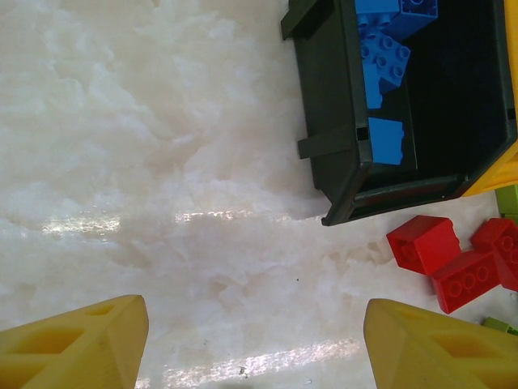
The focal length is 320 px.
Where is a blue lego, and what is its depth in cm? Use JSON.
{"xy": [387, 134], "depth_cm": 22.7}
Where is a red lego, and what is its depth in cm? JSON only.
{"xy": [425, 243], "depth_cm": 24.4}
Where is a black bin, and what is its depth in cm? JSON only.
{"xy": [454, 101], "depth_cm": 23.3}
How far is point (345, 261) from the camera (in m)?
0.260
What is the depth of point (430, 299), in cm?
28.5
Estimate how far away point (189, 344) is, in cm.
22.5
